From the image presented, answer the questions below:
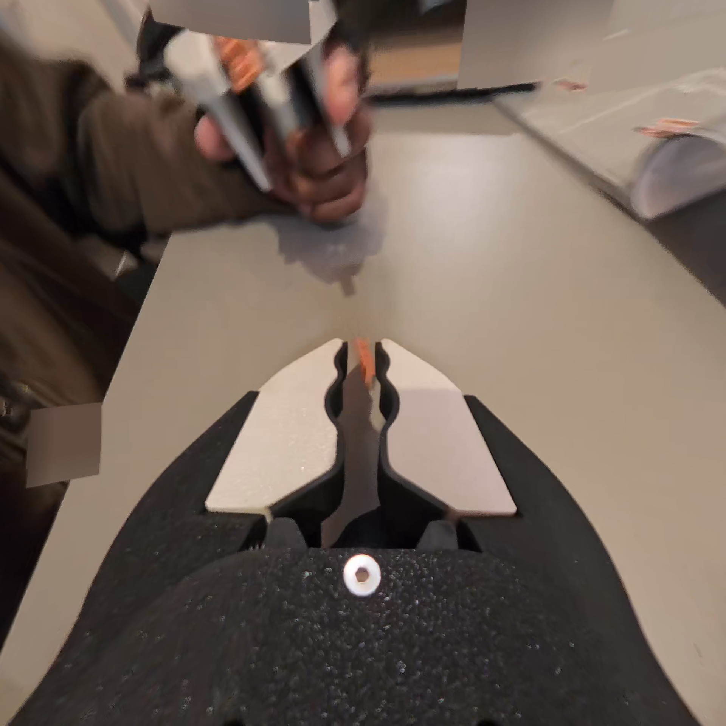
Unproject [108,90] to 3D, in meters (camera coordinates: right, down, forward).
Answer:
(-0.249, -0.267, 0.299)

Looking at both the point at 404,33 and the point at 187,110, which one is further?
the point at 404,33

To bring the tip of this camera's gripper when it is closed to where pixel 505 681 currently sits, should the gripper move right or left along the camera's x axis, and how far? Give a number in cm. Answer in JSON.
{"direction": "right", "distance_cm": 1.9}

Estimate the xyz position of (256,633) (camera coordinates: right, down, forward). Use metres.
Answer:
(-0.015, 0.038, 0.043)

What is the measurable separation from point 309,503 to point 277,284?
0.685 ft

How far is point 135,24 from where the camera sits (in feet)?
6.828

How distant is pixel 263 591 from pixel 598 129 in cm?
32.9

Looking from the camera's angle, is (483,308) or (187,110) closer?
(483,308)

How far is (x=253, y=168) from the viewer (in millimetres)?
146

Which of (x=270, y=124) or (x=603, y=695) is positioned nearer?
(x=603, y=695)

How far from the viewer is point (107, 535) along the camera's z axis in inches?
7.34

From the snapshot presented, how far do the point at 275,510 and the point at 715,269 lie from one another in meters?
0.244

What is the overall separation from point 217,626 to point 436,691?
0.101 ft

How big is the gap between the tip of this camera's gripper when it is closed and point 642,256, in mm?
174

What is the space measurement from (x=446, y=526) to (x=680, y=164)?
245 millimetres

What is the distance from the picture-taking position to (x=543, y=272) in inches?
7.44

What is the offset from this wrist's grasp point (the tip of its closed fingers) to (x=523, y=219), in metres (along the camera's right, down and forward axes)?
(0.111, -0.091, 0.066)

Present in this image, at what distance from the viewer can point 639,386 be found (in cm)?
14.9

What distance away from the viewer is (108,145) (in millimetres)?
286

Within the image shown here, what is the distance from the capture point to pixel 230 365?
0.221 metres

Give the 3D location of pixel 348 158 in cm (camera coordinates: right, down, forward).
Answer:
(-0.8, -12.0, 17.9)

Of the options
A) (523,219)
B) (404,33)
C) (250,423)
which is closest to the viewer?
(250,423)

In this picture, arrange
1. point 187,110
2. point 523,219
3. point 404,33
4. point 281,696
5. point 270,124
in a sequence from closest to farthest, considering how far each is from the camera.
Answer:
point 281,696
point 270,124
point 523,219
point 187,110
point 404,33

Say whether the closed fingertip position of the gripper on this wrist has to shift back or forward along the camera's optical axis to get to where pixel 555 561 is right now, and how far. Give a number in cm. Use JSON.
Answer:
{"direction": "back", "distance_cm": 8.8}

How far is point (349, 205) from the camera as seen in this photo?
0.697ft

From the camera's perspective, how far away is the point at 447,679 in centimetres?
4.0

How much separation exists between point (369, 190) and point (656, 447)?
10.39 inches
